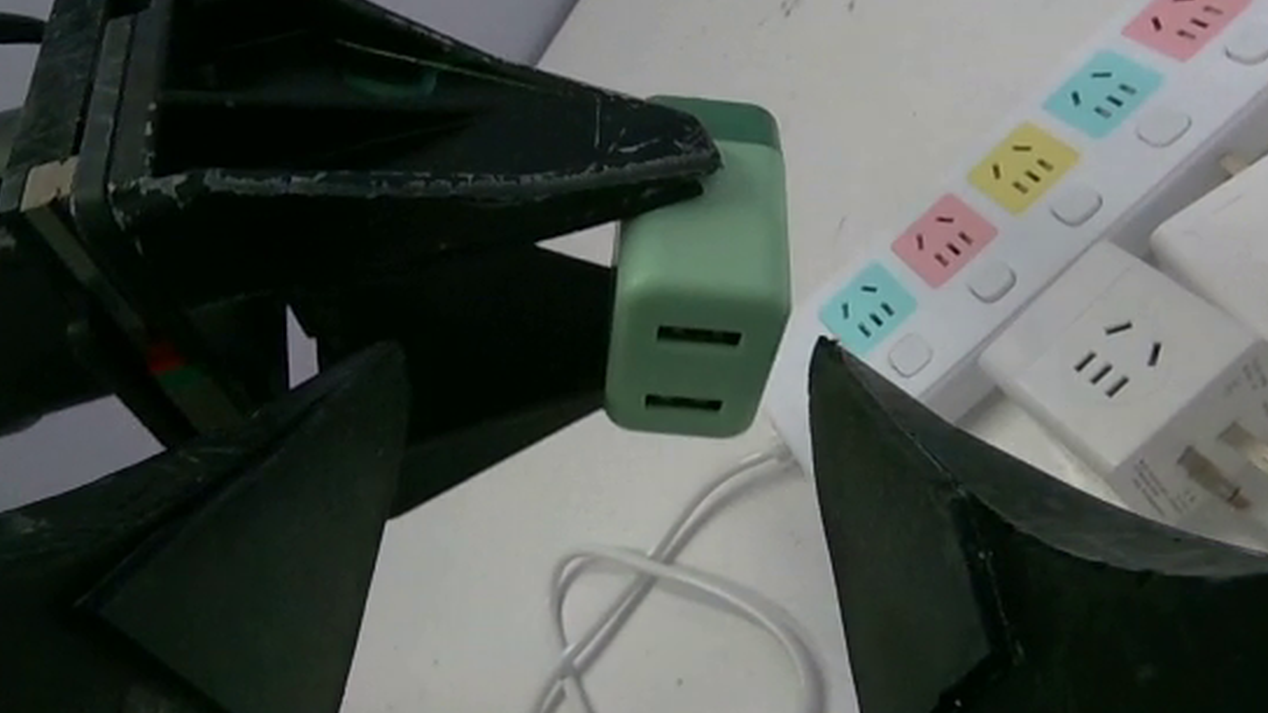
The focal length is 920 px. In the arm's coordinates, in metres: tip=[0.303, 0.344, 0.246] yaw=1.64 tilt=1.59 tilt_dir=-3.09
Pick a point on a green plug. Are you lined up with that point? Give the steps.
Green plug: pixel (702, 264)
Going straight down, the gripper lands at: (604, 368)
Gap right in the picture ~ 0.025 m
Gap up in the picture ~ 0.004 m
Picture right, in the arm's axes = (cos(yaw), sin(yaw)) = (cos(1.64), sin(1.64)) = (-0.069, 0.998)
Picture up, in the arm's axes = (-sin(yaw), cos(yaw)) = (-0.998, -0.069)
Move = gap right * picture right + gap up * picture up = 0.025 * (-0.069, 0.998) + 0.004 * (-0.998, -0.069) = (-0.006, 0.025) m
New position = tip + move = (0.303, 0.344) + (-0.006, 0.025) = (0.297, 0.369) m
Distance to move = sqrt((-0.006)**2 + 0.025**2) = 0.026 m
Lined up (within 0.02 m)? 0.026 >= 0.02, so no
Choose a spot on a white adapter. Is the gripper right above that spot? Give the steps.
White adapter: pixel (1154, 385)
Going straight down, the gripper lands at: (604, 368)
Gap right in the picture ~ 0.056 m
Gap up in the picture ~ 0.062 m
Picture right, in the arm's axes = (cos(yaw), sin(yaw)) = (cos(1.64), sin(1.64)) = (-0.069, 0.998)
Picture up, in the arm's axes = (-sin(yaw), cos(yaw)) = (-0.998, -0.069)
Move = gap right * picture right + gap up * picture up = 0.056 * (-0.069, 0.998) + 0.062 * (-0.998, -0.069) = (-0.066, 0.052) m
New position = tip + move = (0.303, 0.344) + (-0.066, 0.052) = (0.237, 0.396) m
Distance to move = sqrt((-0.066)**2 + 0.052**2) = 0.084 m
Lined up (within 0.02 m)? 0.084 >= 0.02, so no
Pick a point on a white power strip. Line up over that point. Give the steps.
White power strip: pixel (1241, 38)
Going straight down, the gripper lands at: (604, 368)
Gap right in the picture ~ 0.128 m
Gap up in the picture ~ 0.197 m
Picture right, in the arm's axes = (cos(yaw), sin(yaw)) = (cos(1.64), sin(1.64)) = (-0.069, 0.998)
Picture up, in the arm's axes = (-sin(yaw), cos(yaw)) = (-0.998, -0.069)
Move = gap right * picture right + gap up * picture up = 0.128 * (-0.069, 0.998) + 0.197 * (-0.998, -0.069) = (-0.205, 0.114) m
New position = tip + move = (0.303, 0.344) + (-0.205, 0.114) = (0.098, 0.458) m
Distance to move = sqrt((-0.205)**2 + 0.114**2) = 0.235 m
Lined up before the move (within 0.02 m)? 0.235 >= 0.02, so no
